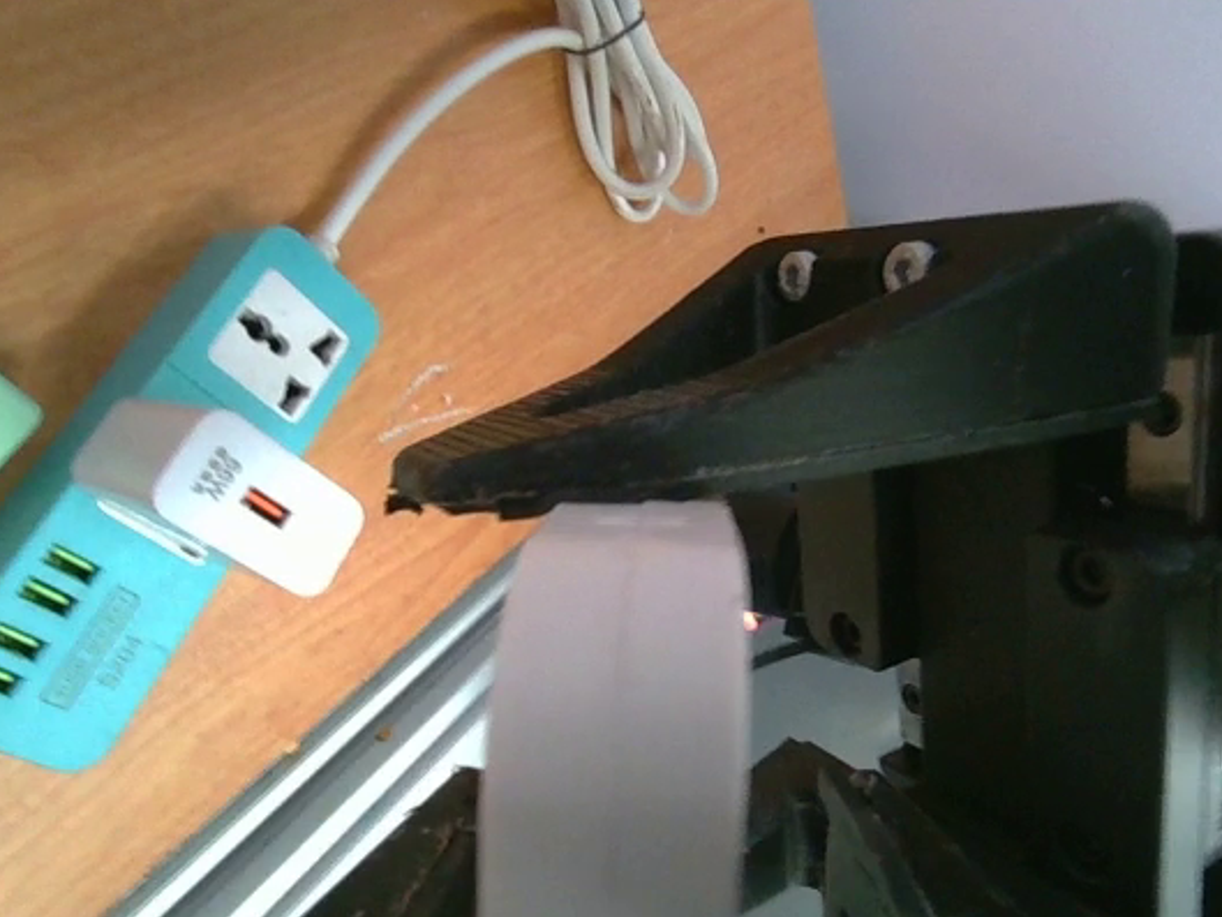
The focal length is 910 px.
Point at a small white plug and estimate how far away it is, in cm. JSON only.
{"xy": [195, 472], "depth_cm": 20.1}
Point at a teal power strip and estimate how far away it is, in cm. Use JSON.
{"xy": [61, 615], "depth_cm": 22.7}
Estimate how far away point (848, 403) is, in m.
0.090
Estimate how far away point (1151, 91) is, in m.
0.519
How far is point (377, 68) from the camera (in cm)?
31.6
